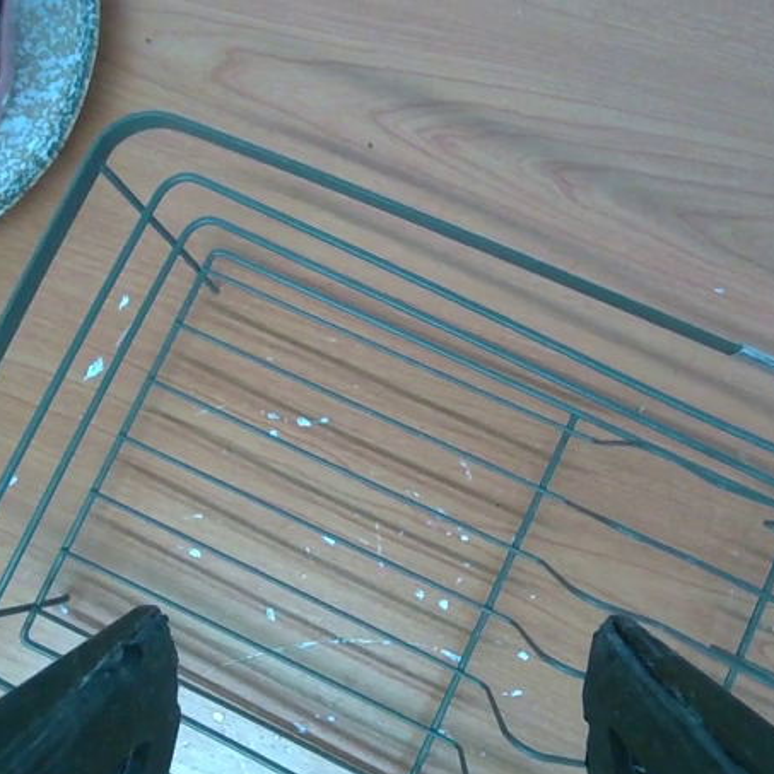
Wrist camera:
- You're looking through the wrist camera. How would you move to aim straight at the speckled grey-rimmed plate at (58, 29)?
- 17.6 centimeters left, 8.8 centimeters up
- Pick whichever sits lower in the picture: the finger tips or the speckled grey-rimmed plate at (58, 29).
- the finger tips
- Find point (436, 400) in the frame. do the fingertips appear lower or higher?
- lower
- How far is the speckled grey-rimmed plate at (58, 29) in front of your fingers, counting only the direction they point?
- 33.5 centimeters
